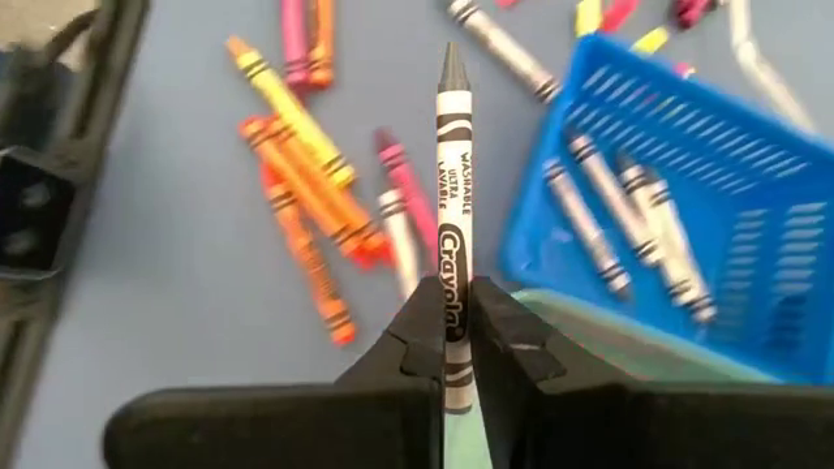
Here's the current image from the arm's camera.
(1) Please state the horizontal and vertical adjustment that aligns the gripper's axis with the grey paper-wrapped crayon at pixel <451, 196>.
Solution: Left by 2 mm, then up by 29 mm.
